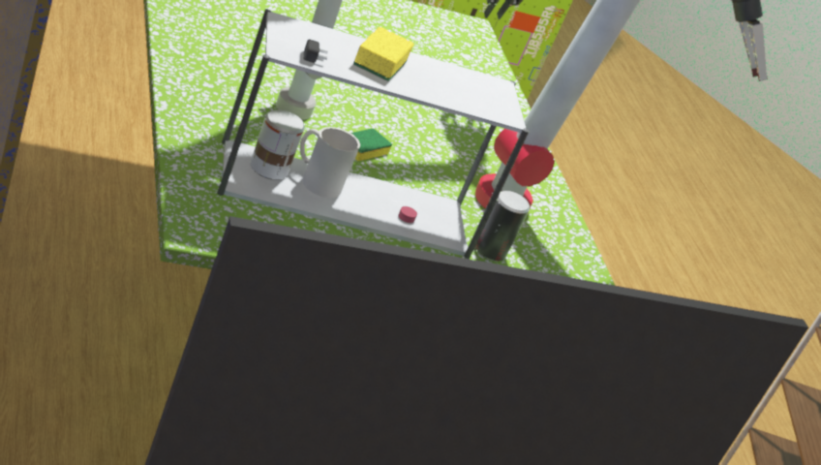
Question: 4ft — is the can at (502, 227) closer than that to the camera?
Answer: no

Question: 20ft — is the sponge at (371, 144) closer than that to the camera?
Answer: yes

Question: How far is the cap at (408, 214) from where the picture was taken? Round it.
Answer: about 8ft

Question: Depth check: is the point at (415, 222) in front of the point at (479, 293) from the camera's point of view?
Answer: no

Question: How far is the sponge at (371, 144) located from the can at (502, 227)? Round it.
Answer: about 1ft

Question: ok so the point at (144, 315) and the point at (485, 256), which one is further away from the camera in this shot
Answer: the point at (144, 315)

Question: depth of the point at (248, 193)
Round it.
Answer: about 8ft

